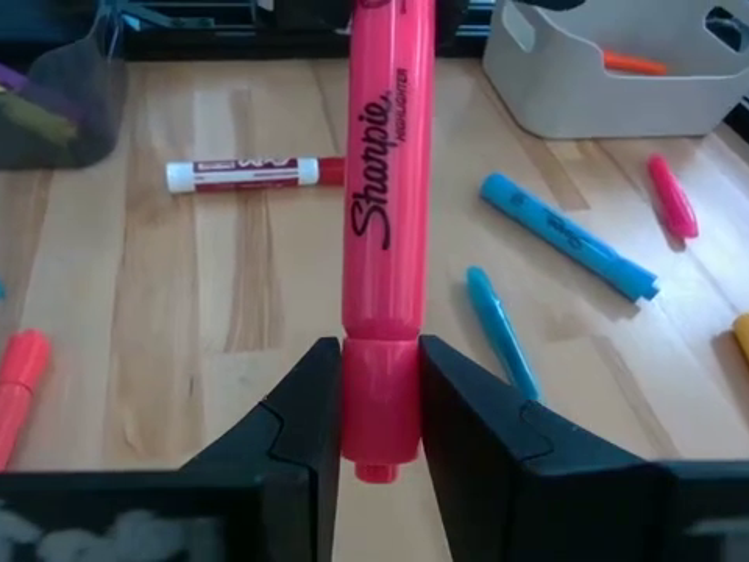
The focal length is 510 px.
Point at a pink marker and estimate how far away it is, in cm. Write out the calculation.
Position in the image: (392, 63)
Opposite edges: (346, 239), (425, 242)
Apparent size = sqrt((425 - 346)^2 + (242 - 239)^2) = 79 px
Actual size ≈ 1.6 cm
Depth = focal length * actual size / apparent size = 510 * 1.6 / 79 = 10.3 cm
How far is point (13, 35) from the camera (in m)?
0.37
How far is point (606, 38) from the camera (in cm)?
47.3
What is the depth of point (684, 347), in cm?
28.2
